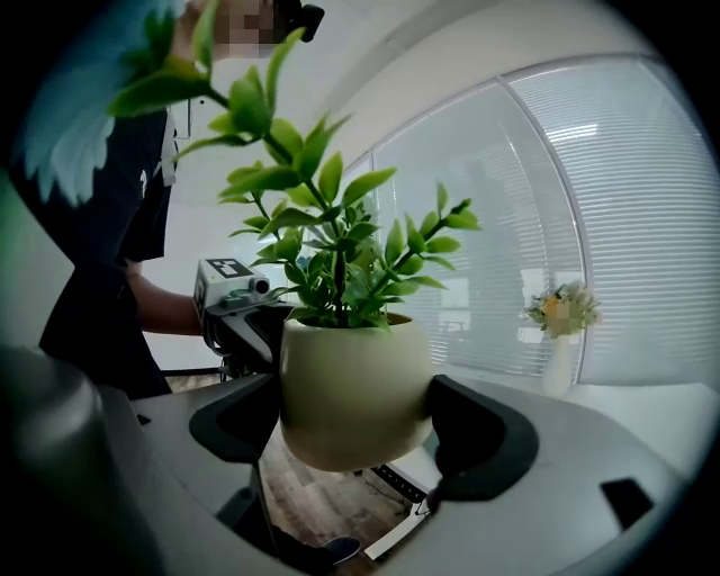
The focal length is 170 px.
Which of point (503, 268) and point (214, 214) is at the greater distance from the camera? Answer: Point (214, 214).
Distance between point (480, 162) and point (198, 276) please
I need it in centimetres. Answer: Roughly 113.9 centimeters.
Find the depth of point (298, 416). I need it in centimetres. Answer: Roughly 7.5 centimeters.
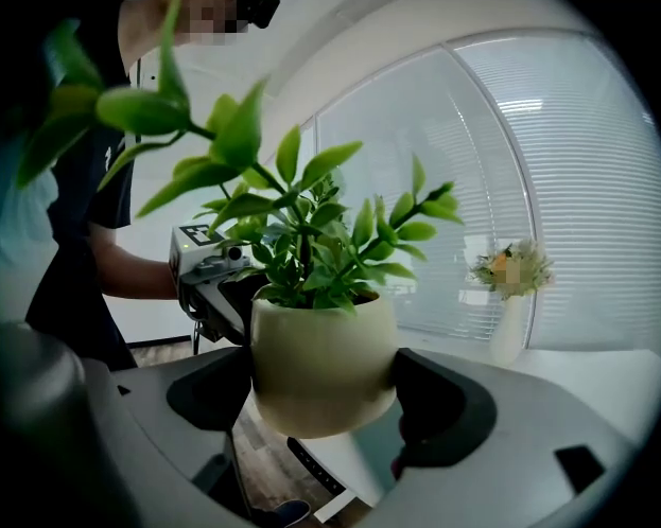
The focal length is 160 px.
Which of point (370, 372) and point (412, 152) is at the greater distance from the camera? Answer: Point (412, 152).
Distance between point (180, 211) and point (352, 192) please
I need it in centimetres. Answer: Roughly 247.0 centimeters.
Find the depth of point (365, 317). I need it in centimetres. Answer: Roughly 6.6 centimeters.
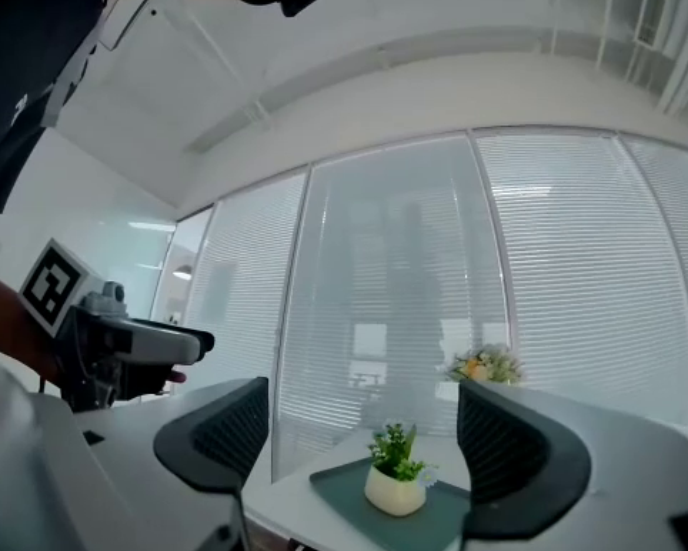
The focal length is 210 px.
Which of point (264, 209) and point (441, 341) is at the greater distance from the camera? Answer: Point (264, 209).
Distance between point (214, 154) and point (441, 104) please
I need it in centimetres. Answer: Roughly 291.3 centimeters.
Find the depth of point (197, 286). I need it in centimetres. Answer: Roughly 166.5 centimeters.
